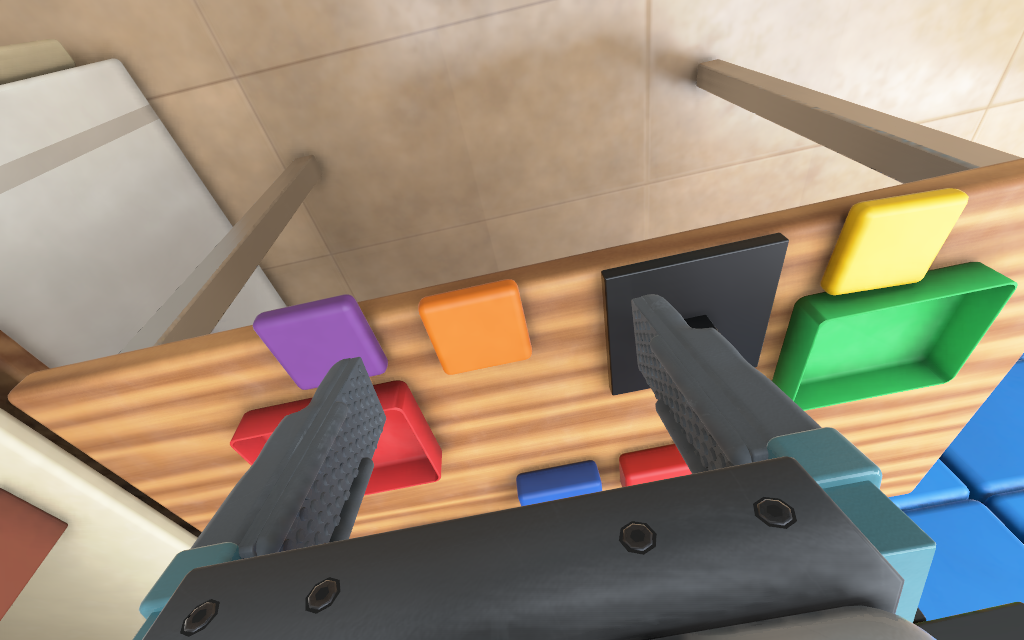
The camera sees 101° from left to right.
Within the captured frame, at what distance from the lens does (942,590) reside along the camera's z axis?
2.881ft

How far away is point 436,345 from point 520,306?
8.6 centimetres

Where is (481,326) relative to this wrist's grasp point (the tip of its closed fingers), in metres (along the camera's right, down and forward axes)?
(-0.024, -0.009, 0.229)

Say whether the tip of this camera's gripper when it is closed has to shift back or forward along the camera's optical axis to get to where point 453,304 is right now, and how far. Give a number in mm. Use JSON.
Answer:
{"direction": "forward", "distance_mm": 212}

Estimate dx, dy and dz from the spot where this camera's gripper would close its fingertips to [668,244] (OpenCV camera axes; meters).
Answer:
(0.147, -0.084, 0.238)

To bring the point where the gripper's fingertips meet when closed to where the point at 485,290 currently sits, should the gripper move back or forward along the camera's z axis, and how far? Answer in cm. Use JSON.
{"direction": "forward", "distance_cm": 21.3}

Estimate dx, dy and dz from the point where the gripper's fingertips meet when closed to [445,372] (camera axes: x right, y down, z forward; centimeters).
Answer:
(-6.2, 3.7, 26.5)

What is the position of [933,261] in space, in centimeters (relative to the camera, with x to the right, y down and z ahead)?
(40.7, -5.6, 41.2)

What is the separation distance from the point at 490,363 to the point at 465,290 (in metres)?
0.081

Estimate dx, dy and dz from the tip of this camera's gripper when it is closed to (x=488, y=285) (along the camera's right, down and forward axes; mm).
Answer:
(-17, -45, 217)

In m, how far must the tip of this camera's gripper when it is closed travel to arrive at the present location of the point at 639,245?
0.288

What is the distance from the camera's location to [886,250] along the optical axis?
370mm

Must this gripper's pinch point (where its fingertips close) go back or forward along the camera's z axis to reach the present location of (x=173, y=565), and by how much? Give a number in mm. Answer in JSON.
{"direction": "back", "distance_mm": 74}

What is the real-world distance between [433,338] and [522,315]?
83mm

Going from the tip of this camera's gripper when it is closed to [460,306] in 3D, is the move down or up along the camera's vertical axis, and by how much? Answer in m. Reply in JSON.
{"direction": "up", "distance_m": 0.026}

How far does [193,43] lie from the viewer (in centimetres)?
87.7

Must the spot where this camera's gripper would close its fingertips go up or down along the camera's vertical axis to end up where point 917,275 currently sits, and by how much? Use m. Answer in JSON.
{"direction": "up", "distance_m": 0.056}

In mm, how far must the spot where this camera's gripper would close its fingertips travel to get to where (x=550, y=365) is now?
305

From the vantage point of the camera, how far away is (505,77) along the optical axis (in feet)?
3.178

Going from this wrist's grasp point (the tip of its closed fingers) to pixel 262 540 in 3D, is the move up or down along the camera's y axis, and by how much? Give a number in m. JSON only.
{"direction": "down", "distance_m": 0.028}
